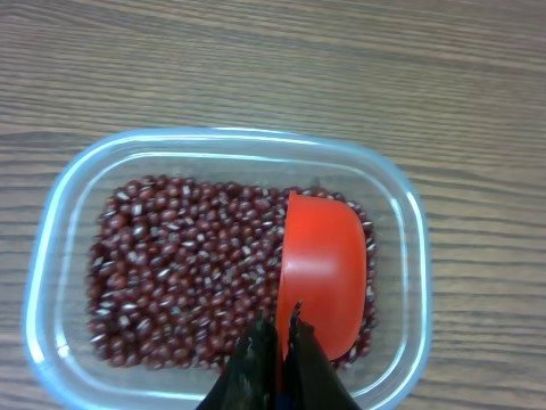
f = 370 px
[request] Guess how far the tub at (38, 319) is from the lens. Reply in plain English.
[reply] The tub at (38, 319) lies at roughly 14.0 cm from the camera.
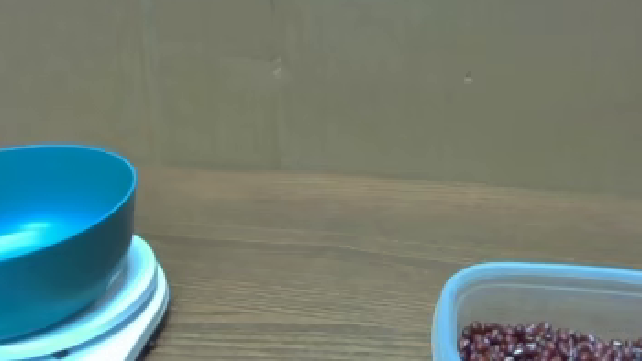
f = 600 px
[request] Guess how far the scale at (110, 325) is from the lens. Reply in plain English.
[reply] The scale at (110, 325) lies at roughly 36.0 cm from the camera.
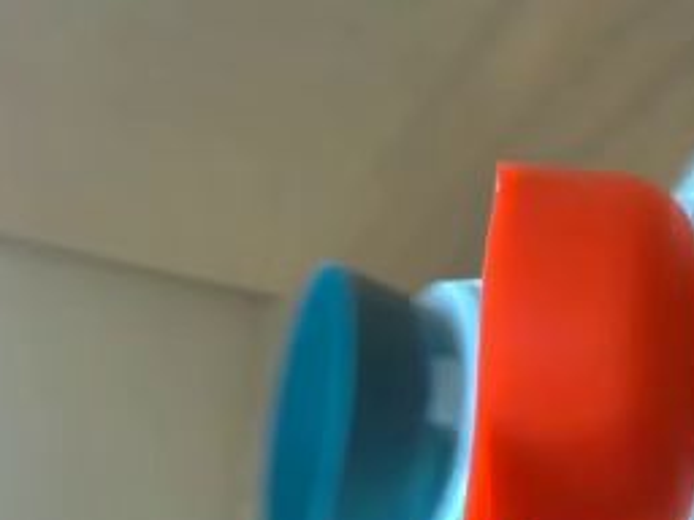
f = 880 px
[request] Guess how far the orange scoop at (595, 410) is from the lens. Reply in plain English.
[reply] The orange scoop at (595, 410) lies at roughly 9.9 cm from the camera.
